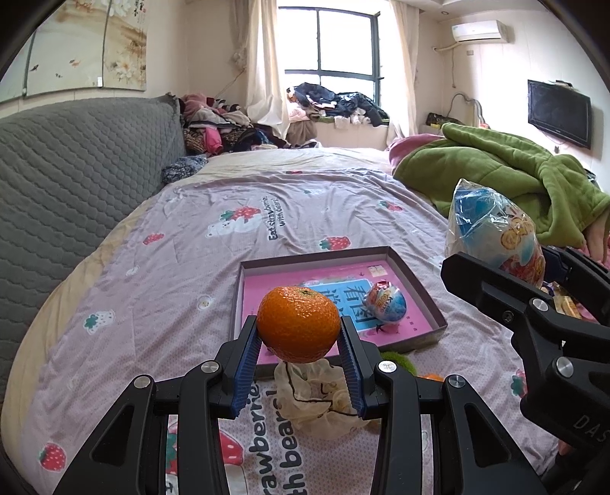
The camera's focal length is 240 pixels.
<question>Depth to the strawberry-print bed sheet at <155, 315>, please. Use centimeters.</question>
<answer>34.6cm</answer>
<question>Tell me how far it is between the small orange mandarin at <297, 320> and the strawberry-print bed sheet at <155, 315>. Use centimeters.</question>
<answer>35.9cm</answer>
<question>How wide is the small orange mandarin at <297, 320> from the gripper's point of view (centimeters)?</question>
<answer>3.9cm</answer>
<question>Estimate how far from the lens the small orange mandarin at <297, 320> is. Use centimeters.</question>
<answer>9.9cm</answer>
